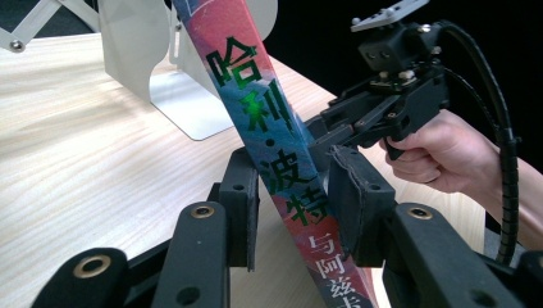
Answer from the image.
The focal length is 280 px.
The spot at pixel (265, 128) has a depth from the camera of 3.6 in.
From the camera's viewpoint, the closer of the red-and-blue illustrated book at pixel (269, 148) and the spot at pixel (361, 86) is the red-and-blue illustrated book at pixel (269, 148).
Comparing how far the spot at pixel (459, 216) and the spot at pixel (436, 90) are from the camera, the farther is the spot at pixel (459, 216).
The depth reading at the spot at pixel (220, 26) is 3.3 in.
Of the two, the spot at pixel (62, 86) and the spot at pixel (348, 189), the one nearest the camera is the spot at pixel (348, 189).
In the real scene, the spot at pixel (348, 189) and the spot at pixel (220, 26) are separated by 2.5 in, point to point.
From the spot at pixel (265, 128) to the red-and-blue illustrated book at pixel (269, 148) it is 0.3 in.
